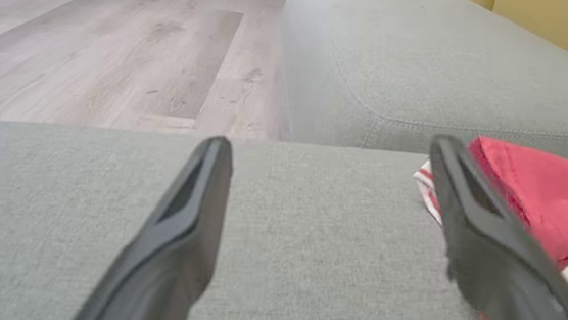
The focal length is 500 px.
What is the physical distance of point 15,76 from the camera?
1.383 metres

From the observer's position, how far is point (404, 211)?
13.27 inches

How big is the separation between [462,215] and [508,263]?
0.012 meters

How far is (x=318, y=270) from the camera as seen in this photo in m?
0.274

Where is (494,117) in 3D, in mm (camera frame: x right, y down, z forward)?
(270, -55, 617)

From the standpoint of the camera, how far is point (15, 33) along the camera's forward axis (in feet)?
5.564

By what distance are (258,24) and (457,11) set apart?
4.015ft

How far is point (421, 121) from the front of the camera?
0.600 m

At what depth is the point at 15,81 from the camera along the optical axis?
4.460 feet

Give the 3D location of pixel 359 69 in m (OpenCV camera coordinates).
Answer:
(0.110, -0.133, 0.715)

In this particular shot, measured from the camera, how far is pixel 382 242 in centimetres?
30.2

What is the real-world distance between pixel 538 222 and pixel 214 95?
1.236 meters

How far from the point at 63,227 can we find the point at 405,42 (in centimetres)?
65.2

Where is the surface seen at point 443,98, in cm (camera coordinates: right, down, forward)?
(20.7, -8.0, 62.9)

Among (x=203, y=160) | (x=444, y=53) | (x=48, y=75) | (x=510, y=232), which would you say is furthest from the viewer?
(x=48, y=75)

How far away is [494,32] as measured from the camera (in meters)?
0.988

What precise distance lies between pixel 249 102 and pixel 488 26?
0.678 meters

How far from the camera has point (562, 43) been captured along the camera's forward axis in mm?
1134

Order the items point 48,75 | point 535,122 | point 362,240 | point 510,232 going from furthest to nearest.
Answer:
1. point 48,75
2. point 535,122
3. point 362,240
4. point 510,232

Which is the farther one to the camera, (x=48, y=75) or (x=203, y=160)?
(x=48, y=75)

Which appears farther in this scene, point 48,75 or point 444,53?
point 48,75

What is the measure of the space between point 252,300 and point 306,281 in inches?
1.21
